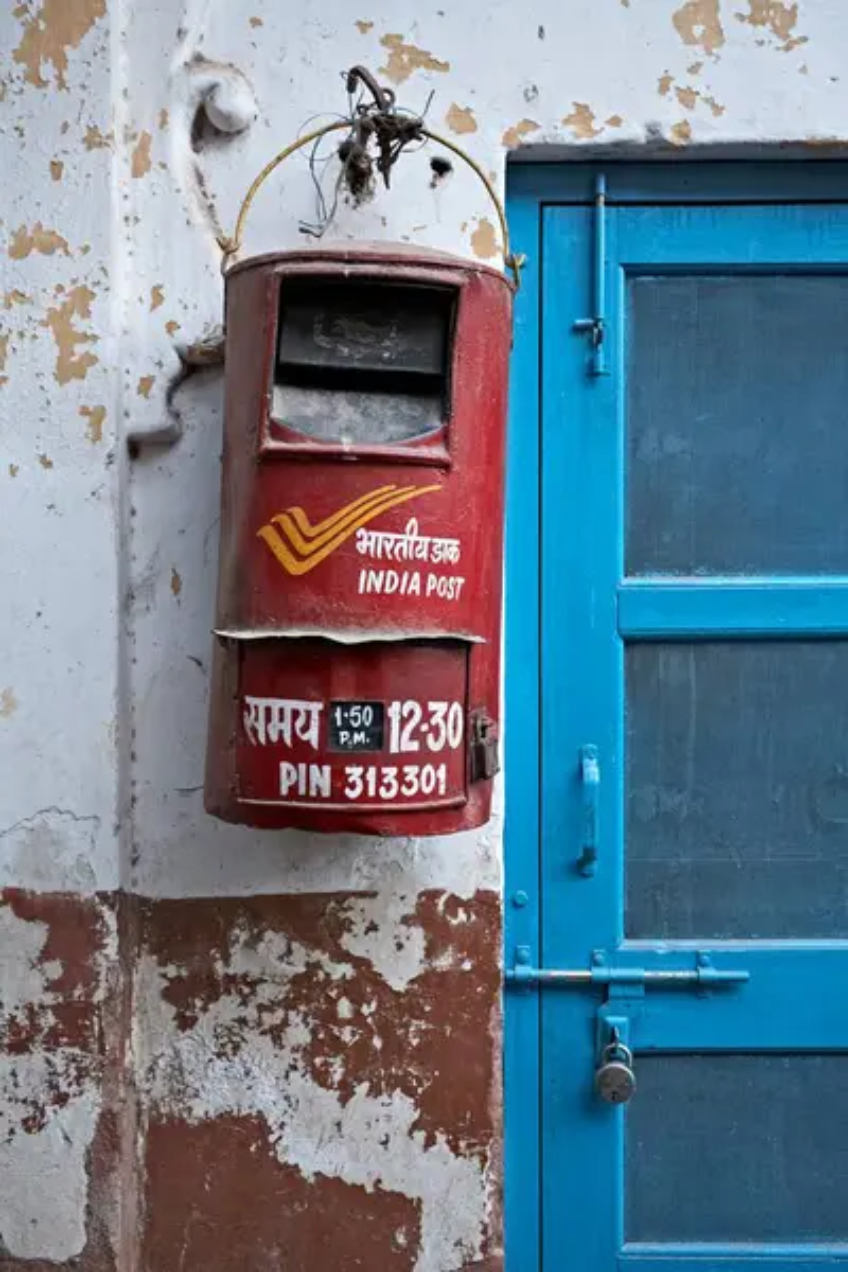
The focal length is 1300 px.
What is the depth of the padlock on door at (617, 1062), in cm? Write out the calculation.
Opposite edges: (614, 1028), (614, 1105)
Physical size ≈ 13.5 cm
Size in the image = 1105 − 1028 = 77 px
Distance from the camera = focal length × physical size / size in the image = 1300 × 13.5 / 77 = 227.9 cm
